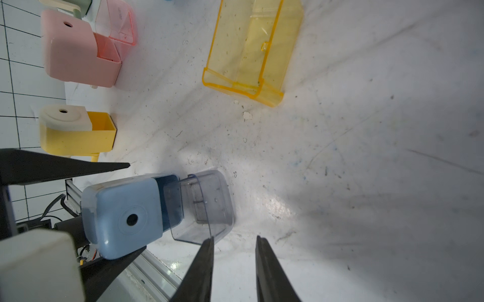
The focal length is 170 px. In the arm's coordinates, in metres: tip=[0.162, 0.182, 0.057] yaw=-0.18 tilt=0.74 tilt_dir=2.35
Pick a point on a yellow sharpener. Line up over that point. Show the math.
Yellow sharpener: pixel (78, 132)
Where the gripper would land: (272, 217)
Error right in the picture: about -0.276 m
Error up in the picture: about 0.065 m
Picture right, in the arm's axes = (cos(yaw), sin(yaw)) = (cos(-0.18), sin(-0.18)) = (0.984, -0.179)
Picture up, in the arm's axes = (-sin(yaw), cos(yaw)) = (0.179, 0.984)
Move = error right * picture right + error up * picture up = -0.276 * (0.984, -0.179) + 0.065 * (0.179, 0.984) = (-0.260, 0.113) m
Goal = tip + move = (0.162, 0.182) + (-0.260, 0.113) = (-0.098, 0.295) m
Length of the move = sqrt((-0.260)^2 + 0.113^2) = 0.283 m
Lined up before moving (within 0.02 m)? 0.283 >= 0.02, so no
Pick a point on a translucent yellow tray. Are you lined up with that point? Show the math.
Translucent yellow tray: pixel (258, 26)
Where the gripper would land: (272, 217)
Error right in the picture: about -0.011 m
Error up in the picture: about 0.135 m
Picture right, in the arm's axes = (cos(yaw), sin(yaw)) = (cos(-0.18), sin(-0.18)) = (0.984, -0.179)
Picture up, in the arm's axes = (-sin(yaw), cos(yaw)) = (0.179, 0.984)
Move = error right * picture right + error up * picture up = -0.011 * (0.984, -0.179) + 0.135 * (0.179, 0.984) = (0.013, 0.135) m
Goal = tip + move = (0.162, 0.182) + (0.013, 0.135) = (0.175, 0.317) m
Length of the move = sqrt(0.013^2 + 0.135^2) = 0.136 m
Lined up (within 0.02 m)? 0.136 >= 0.02, so no
